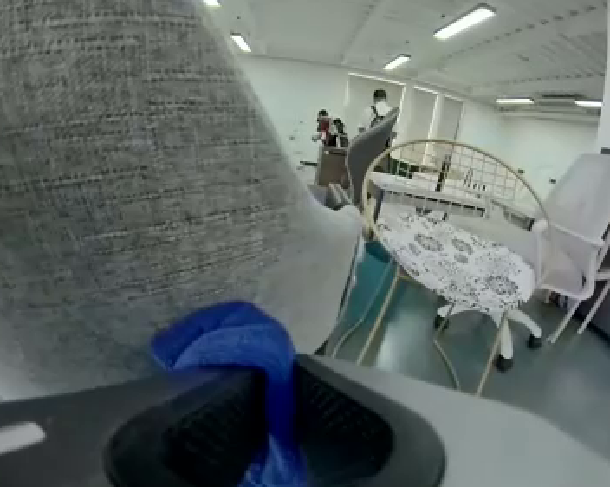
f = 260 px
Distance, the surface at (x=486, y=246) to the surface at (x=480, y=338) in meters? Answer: 0.63 meters
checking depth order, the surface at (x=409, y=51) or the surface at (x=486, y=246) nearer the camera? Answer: the surface at (x=486, y=246)
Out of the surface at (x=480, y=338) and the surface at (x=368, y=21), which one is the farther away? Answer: the surface at (x=368, y=21)
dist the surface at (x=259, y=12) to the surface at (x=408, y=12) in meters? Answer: 2.30 meters
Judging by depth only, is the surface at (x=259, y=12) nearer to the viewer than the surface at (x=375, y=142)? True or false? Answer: false
